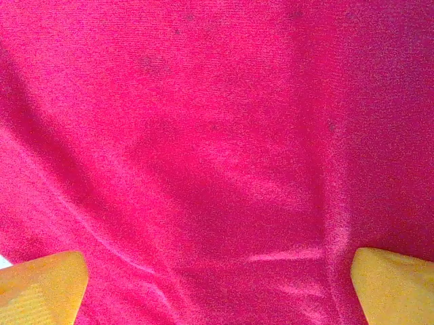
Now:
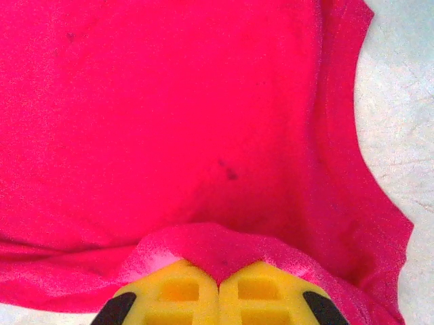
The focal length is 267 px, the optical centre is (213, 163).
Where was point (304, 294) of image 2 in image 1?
on the gripper
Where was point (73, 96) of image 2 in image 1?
out of view
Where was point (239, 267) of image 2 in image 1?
on the gripper
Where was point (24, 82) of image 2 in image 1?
out of view
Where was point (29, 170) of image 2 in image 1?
out of view
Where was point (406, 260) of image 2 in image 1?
out of view
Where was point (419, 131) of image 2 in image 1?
out of view
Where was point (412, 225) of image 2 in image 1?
out of view
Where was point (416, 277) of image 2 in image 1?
out of view
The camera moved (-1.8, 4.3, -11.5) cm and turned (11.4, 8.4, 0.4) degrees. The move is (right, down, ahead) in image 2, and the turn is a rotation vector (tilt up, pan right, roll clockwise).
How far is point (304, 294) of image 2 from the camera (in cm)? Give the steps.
In image 1: it moves with the camera, so can't triangulate
Depth by eye ≈ 6.2 cm
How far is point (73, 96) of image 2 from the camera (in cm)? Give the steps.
In image 1: out of view, so can't triangulate
Depth by eye ≈ 24.0 cm
